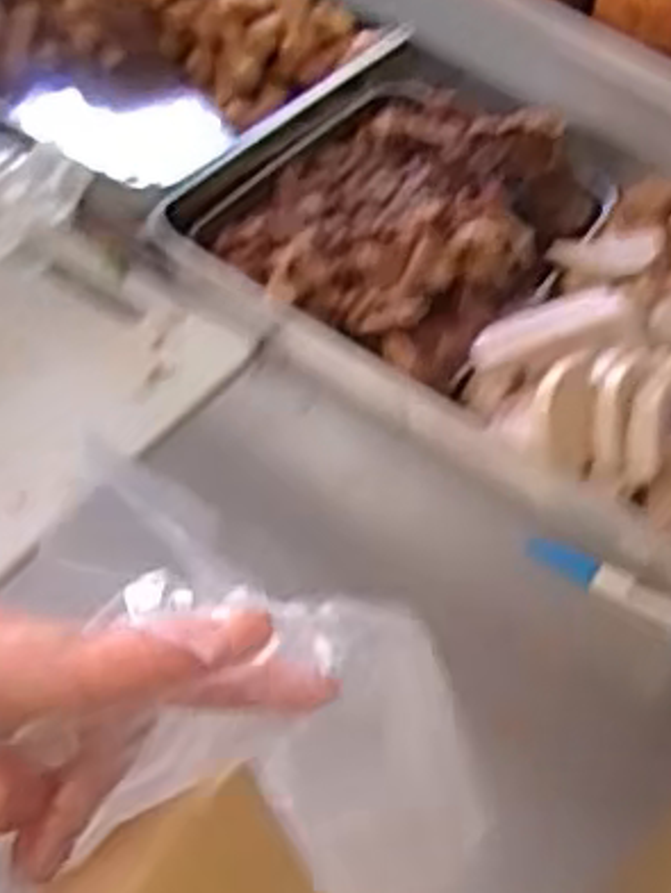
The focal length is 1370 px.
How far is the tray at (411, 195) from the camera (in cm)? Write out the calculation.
Opposite edges: (160, 217), (607, 201)
Real span ≈ 28.5 cm
Span in pixels = √((607 - 160)² + (217 - 201)²) = 447 px
Distance = focal length · real span / span in pixels = 1370 · 28.5 / 447 = 87.3 cm
